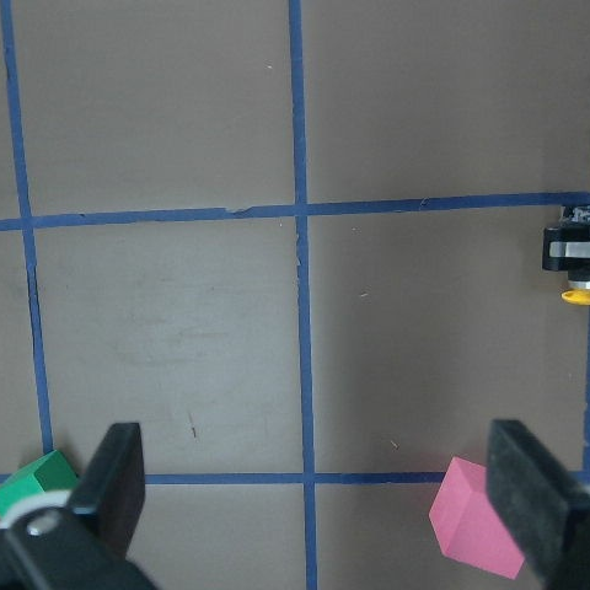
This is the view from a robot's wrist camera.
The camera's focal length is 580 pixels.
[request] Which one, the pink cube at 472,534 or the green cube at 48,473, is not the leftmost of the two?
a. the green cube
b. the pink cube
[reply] b. the pink cube
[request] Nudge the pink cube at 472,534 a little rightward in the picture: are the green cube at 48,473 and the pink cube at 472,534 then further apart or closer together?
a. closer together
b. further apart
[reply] b. further apart
